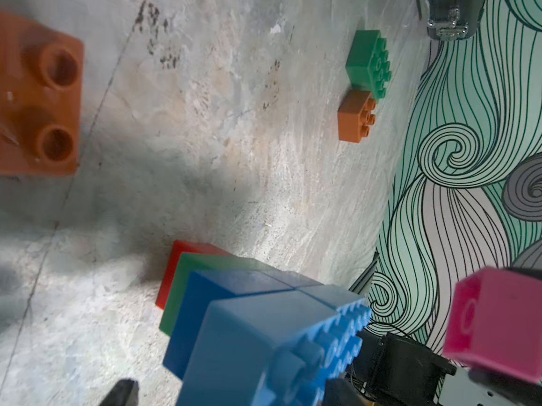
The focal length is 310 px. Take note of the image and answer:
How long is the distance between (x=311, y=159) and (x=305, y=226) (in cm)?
6.3

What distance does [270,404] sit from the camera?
0.080 meters

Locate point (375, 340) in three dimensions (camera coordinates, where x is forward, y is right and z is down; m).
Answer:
(0.458, 0.143, 0.181)

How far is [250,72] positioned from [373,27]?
8.45 inches

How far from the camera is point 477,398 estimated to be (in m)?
0.386

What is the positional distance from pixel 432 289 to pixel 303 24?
694mm

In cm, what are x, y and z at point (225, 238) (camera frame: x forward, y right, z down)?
(18.9, -2.9, 2.1)

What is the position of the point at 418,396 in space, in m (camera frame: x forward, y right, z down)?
(0.402, 0.176, 0.220)

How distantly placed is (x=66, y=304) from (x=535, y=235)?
78.7 cm

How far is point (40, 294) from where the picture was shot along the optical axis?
0.317 feet

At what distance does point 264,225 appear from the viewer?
23.0 cm

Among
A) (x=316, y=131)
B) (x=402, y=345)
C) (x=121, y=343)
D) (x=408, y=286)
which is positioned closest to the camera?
(x=121, y=343)

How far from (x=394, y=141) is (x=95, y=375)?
1.876ft

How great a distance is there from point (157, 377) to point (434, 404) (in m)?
0.368

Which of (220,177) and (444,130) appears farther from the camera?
(444,130)

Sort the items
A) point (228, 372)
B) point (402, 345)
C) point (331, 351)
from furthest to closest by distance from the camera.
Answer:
point (402, 345)
point (331, 351)
point (228, 372)

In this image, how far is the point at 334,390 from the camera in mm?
88

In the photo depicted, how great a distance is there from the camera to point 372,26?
326mm

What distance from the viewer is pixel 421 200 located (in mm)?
730

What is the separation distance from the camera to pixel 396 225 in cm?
76.0

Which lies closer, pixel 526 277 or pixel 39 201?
pixel 39 201

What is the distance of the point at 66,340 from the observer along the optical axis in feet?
0.356

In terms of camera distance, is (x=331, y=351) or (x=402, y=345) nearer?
(x=331, y=351)
